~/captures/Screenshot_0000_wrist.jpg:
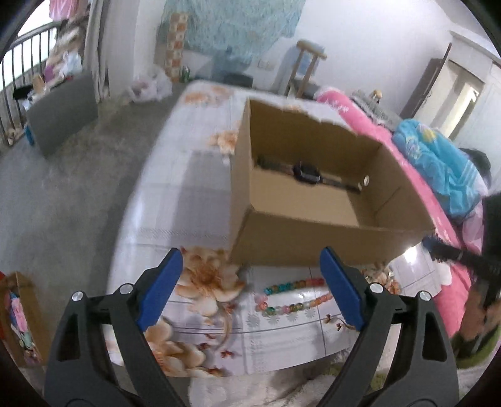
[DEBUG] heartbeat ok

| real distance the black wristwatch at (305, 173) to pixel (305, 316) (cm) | 25.8 |
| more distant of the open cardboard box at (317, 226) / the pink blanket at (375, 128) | pink blanket |
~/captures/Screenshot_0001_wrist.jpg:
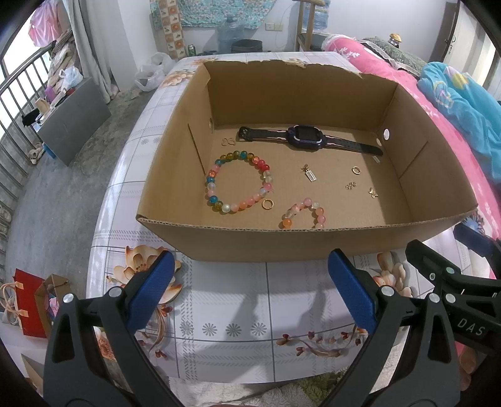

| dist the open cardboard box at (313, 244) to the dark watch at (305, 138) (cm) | 18.6 |
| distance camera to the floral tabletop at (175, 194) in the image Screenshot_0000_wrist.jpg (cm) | 27.2 |
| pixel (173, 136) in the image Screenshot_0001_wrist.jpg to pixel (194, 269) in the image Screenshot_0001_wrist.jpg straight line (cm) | 13.6 |
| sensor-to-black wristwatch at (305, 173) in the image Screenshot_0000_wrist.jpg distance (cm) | 36.6 |
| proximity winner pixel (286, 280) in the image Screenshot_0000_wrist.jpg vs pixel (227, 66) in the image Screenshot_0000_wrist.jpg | pixel (286, 280) in the image Screenshot_0000_wrist.jpg |
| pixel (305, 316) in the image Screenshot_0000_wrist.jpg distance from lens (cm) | 20.8 |
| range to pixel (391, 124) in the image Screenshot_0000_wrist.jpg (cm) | 76.5 |
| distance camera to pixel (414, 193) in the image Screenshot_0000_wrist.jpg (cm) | 27.1 |
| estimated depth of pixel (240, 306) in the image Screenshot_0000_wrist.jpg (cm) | 20.1 |
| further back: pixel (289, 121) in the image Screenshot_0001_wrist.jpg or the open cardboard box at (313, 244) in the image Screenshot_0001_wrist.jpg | pixel (289, 121) in the image Screenshot_0001_wrist.jpg |
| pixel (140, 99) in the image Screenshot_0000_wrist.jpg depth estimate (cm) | 123.4 |
